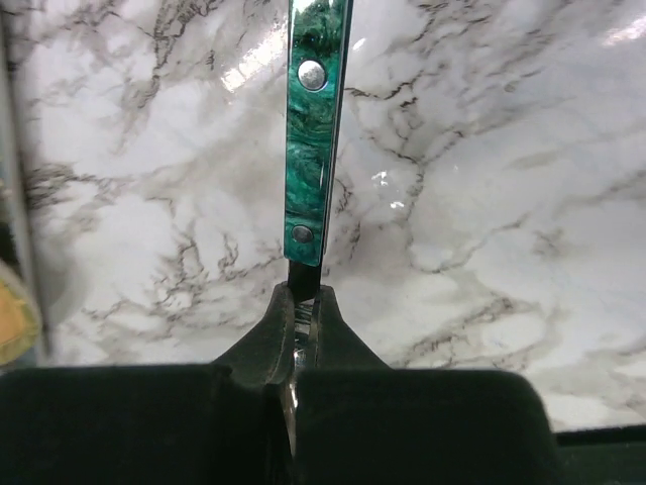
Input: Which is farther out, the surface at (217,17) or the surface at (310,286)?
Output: Probably the surface at (217,17).
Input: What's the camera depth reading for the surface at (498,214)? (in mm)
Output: Depth: 175 millimetres.
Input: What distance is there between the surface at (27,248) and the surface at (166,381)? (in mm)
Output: Roughly 302 millimetres in a straight line.
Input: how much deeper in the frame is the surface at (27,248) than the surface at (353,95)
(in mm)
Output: That's about 107 millimetres.
